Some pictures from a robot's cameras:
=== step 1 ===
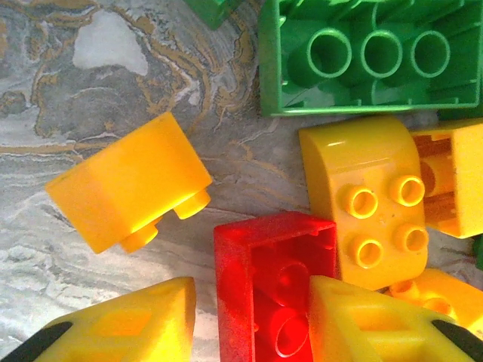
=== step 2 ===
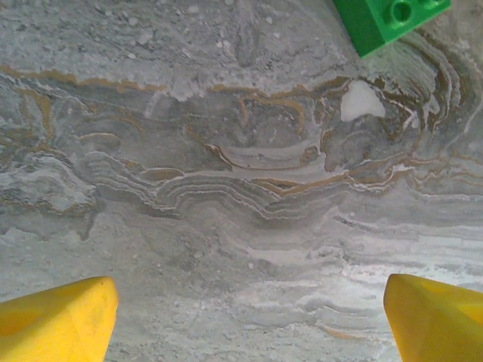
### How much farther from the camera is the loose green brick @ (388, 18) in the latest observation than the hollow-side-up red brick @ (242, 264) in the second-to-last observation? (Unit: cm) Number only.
3.1

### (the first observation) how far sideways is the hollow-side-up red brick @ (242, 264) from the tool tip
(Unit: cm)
left 0.2

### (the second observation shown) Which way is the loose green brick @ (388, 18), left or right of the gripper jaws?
right

